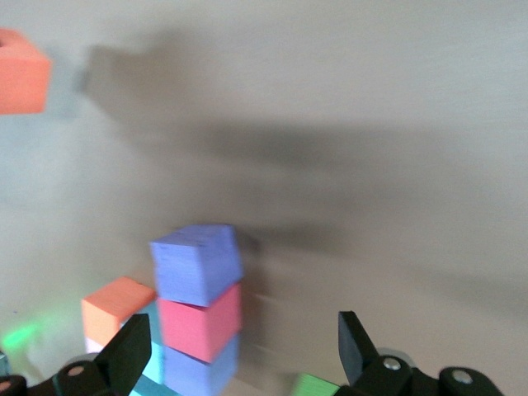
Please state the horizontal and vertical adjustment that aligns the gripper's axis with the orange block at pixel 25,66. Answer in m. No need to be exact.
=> You'd move 0.22 meters to the left and 0.17 meters up.
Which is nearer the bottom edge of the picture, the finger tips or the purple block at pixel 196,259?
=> The finger tips are closer to the bottom edge than the purple block at pixel 196,259.
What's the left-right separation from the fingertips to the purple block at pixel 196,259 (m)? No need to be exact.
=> 0.05 meters to the left, roughly.
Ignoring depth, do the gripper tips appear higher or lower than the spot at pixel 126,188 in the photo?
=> In the photo, the gripper tips appear lower than the spot at pixel 126,188.
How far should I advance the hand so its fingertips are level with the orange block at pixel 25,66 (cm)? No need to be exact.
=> 16 centimeters in the pointing direction.
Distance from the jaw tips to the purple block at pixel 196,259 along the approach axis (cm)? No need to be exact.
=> Around 11 centimeters to go.
